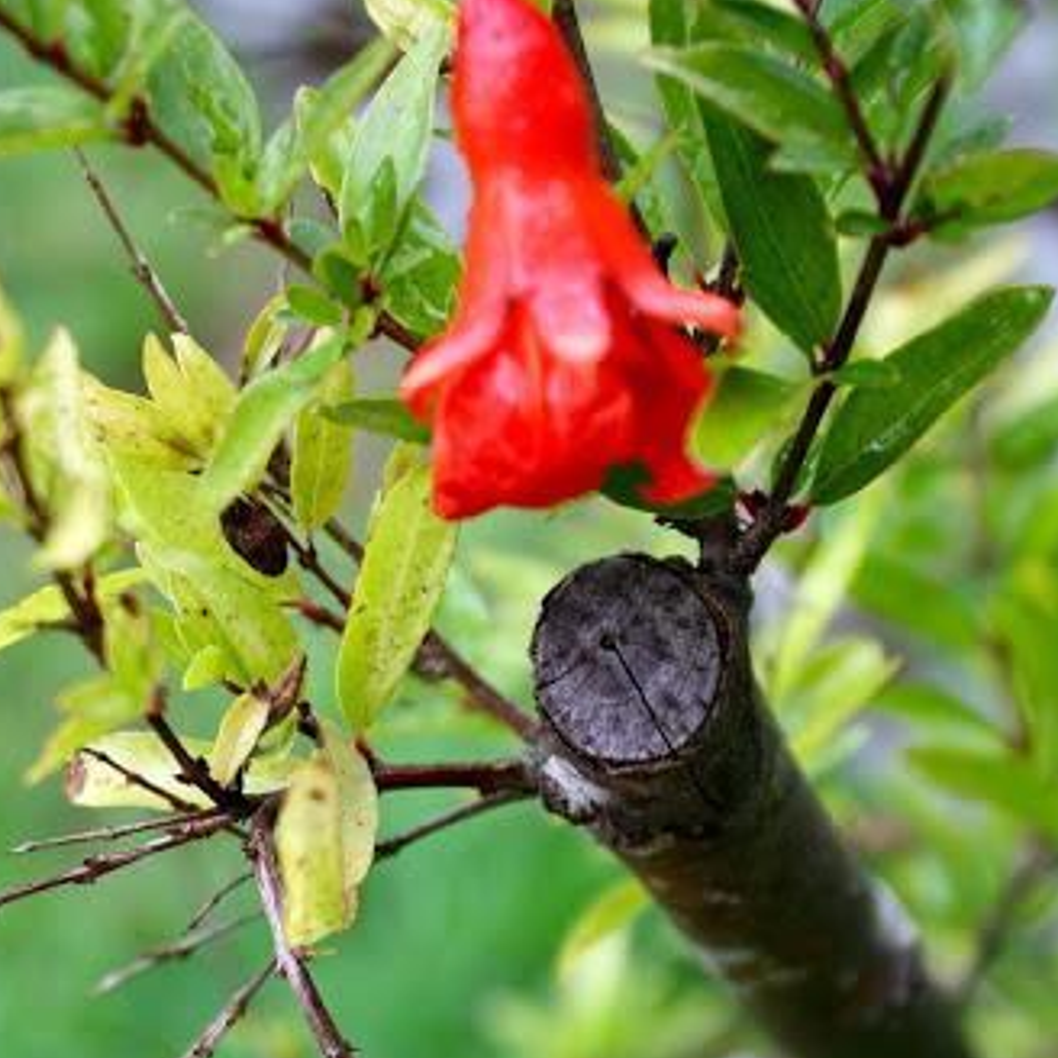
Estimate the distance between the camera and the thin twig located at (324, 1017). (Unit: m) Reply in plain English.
0.414 m from the camera.

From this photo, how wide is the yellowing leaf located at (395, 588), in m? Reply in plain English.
Best guess: 0.011 m.

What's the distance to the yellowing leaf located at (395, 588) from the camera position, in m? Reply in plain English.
That's 0.444 m.

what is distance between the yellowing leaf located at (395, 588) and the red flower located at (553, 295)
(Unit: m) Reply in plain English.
About 0.069 m, straight-line.

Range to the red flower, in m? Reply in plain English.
0.385 m from the camera.

